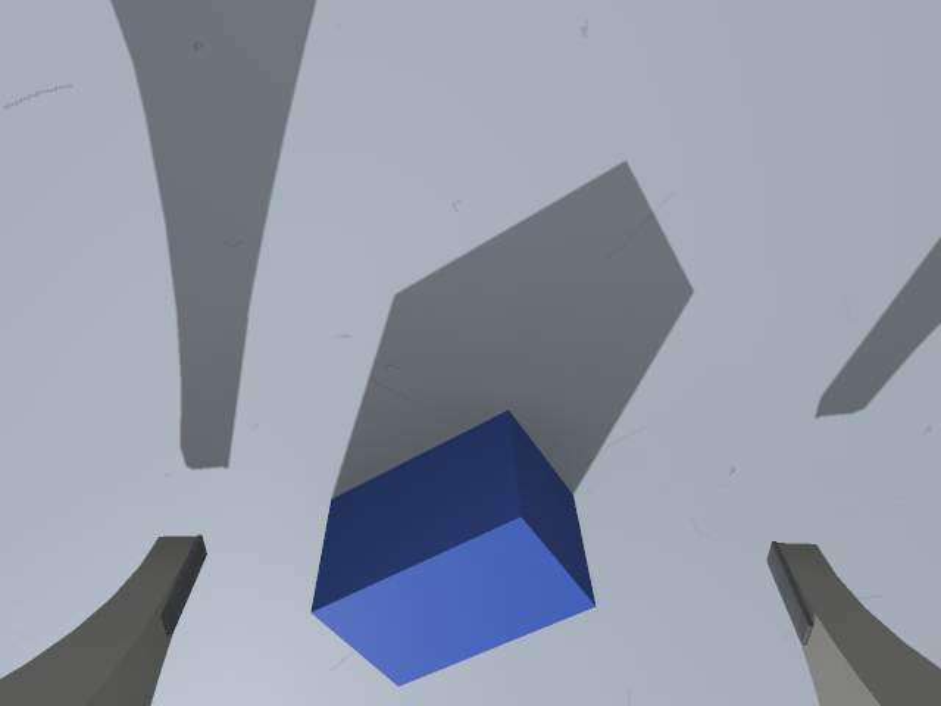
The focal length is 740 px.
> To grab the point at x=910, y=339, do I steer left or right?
right
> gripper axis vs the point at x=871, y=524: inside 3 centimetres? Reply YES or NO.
NO
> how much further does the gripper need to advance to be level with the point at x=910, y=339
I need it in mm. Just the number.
12
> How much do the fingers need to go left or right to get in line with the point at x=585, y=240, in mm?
14 right
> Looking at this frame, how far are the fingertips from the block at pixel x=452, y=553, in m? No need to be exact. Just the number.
0.02
